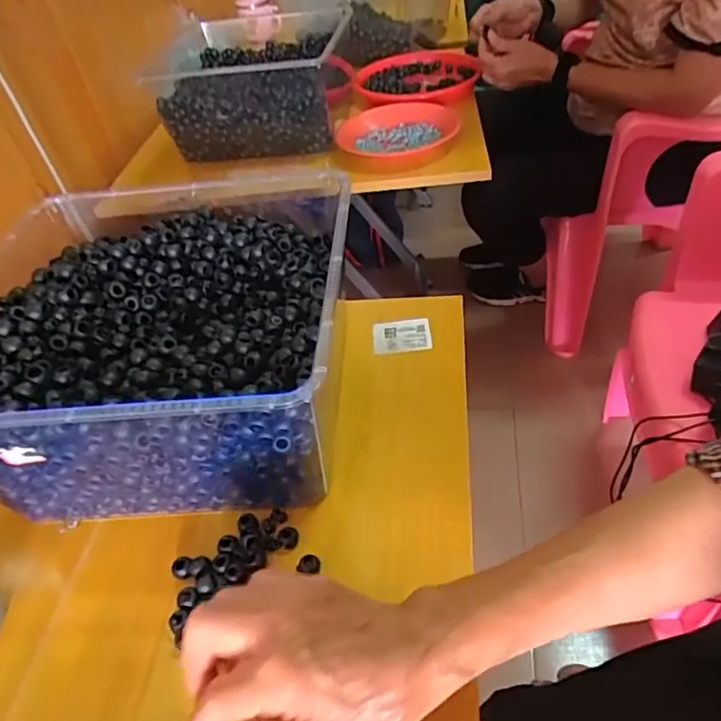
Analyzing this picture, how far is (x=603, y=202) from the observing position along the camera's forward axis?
3.273 feet

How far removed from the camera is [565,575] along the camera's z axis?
0.307 metres

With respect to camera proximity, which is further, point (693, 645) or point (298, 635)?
point (693, 645)

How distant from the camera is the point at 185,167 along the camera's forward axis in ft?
3.150

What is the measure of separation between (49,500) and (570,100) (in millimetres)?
1017

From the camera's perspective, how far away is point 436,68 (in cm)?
113.2

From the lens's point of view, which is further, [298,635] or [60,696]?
[60,696]

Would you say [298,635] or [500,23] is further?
[500,23]

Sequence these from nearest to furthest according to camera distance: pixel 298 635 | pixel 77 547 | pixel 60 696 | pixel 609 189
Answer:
pixel 298 635 < pixel 60 696 < pixel 77 547 < pixel 609 189

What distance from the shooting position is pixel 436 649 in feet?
0.923

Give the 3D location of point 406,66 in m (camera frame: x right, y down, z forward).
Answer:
(0.096, -0.573, 1.144)

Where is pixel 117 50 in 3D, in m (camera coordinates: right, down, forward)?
(-0.520, -0.673, 1.338)

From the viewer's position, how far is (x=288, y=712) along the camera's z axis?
0.273 metres

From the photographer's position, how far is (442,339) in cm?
59.0

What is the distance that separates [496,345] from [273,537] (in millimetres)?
943

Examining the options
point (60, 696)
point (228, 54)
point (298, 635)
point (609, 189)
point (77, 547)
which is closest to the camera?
point (298, 635)

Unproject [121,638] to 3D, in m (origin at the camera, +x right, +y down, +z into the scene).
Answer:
(-0.162, 0.192, 0.410)

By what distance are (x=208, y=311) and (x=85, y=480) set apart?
0.556 feet

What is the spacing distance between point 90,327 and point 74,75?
66.4cm

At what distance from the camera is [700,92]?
2.864 feet

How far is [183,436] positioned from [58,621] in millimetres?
174

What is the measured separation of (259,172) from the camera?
0.926 meters

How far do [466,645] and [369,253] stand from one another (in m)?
1.293
